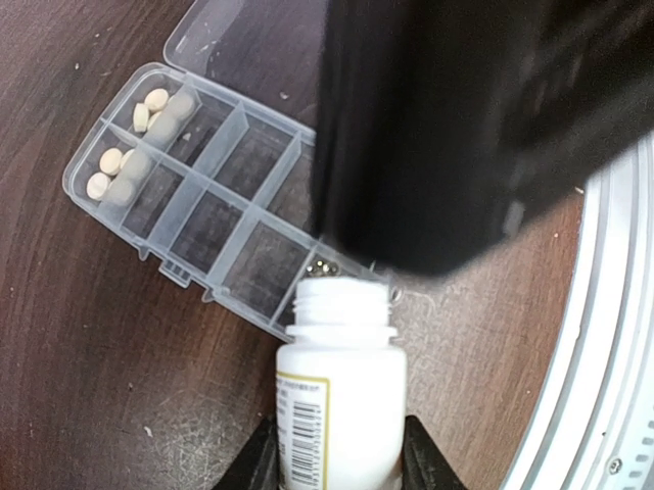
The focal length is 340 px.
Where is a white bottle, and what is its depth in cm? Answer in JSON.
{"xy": [341, 375], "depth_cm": 7.0}
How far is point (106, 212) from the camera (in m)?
0.115
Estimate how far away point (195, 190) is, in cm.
12.0
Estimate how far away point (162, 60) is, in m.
0.132
